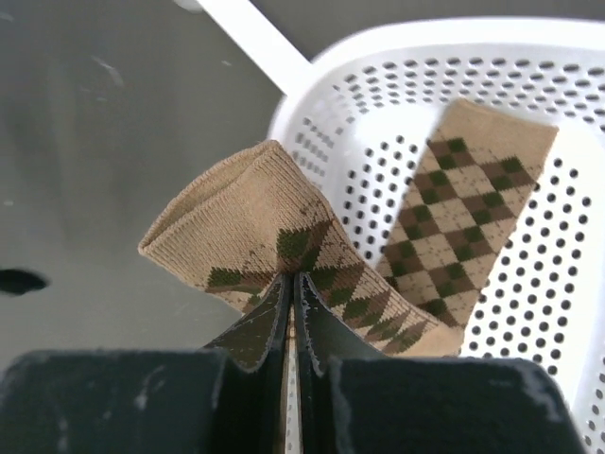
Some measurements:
Question: Tell which is farther away: pixel (21, 206) or the tan argyle sock seen at (250, 213).
a. the tan argyle sock seen at (250, 213)
b. pixel (21, 206)
Answer: b. pixel (21, 206)

Question: Which lies at the greater depth: pixel (500, 128) or pixel (112, 72)?
a. pixel (112, 72)
b. pixel (500, 128)
Answer: a. pixel (112, 72)

Question: How far is pixel (553, 213) from where the picture was taken?
a. 119 mm
b. 254 mm
Answer: b. 254 mm

Question: I'd like the distance from the camera to pixel (262, 435).
a. 22 mm
b. 58 mm
c. 94 mm
d. 36 mm
Answer: b. 58 mm

Question: What distance separates the tan argyle sock seen at (250, 213) from pixel (500, 128)?
a. 437 mm
b. 98 mm
c. 46 mm
d. 206 mm
Answer: d. 206 mm

Question: Estimate the true distance between pixel (262, 435) and pixel (553, 213).
a. 157 mm
b. 270 mm
Answer: b. 270 mm

Question: Depth of pixel (542, 85) from the viewer?
a. 311 mm
b. 214 mm
Answer: b. 214 mm

Question: Pixel (134, 328) is how far from the camera?
a. 351 mm
b. 2402 mm
c. 667 mm
d. 1265 mm
Answer: a. 351 mm

